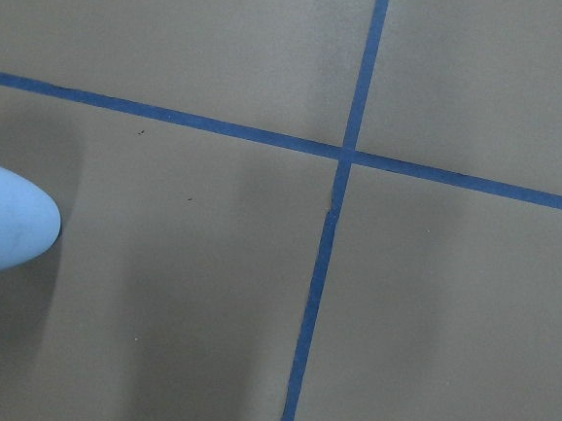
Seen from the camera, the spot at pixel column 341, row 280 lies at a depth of 33.9 centimeters.
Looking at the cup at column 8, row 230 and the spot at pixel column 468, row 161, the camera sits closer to the cup at column 8, row 230.
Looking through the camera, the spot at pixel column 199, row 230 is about 34.6 centimeters away.
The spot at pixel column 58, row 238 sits 35.0 centimeters from the camera.
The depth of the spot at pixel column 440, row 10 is 35.5 centimeters.
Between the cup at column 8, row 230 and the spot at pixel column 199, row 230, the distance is 12.5 centimeters.
